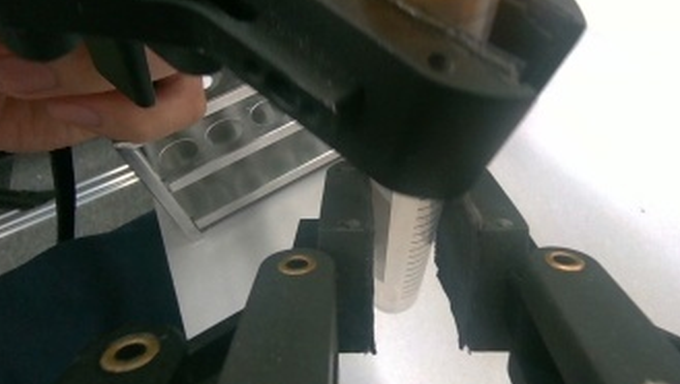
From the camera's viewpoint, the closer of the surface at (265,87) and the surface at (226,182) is the surface at (265,87).
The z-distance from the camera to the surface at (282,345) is 2.2 inches.
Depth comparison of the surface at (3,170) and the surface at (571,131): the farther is the surface at (3,170).
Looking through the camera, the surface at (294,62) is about 2.4 inches away.
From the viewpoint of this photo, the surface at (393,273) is 4.2 inches away.
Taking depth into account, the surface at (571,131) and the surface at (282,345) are 9.1 inches apart.
